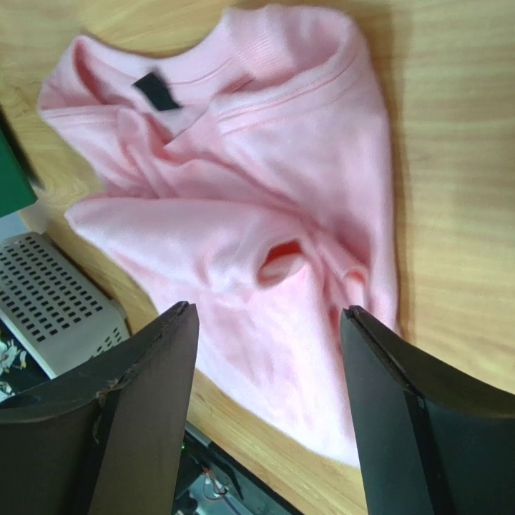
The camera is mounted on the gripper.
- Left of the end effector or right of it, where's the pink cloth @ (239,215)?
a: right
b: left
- b
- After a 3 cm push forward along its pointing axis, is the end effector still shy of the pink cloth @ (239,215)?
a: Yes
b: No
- a
